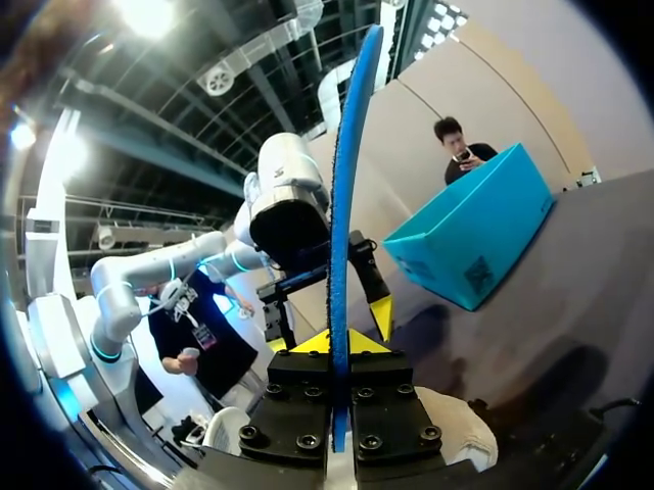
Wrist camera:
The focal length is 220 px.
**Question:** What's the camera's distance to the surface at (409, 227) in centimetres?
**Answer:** About 62.4 centimeters

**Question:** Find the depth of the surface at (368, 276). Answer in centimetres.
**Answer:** About 20.1 centimeters

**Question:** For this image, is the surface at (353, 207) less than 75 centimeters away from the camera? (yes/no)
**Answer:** No

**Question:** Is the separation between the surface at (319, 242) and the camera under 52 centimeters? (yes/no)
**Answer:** Yes

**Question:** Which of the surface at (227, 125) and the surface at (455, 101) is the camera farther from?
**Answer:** The surface at (227, 125)

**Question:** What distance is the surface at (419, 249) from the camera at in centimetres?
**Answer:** About 32.4 centimeters

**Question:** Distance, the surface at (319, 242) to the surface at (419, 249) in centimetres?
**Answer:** About 17.8 centimeters

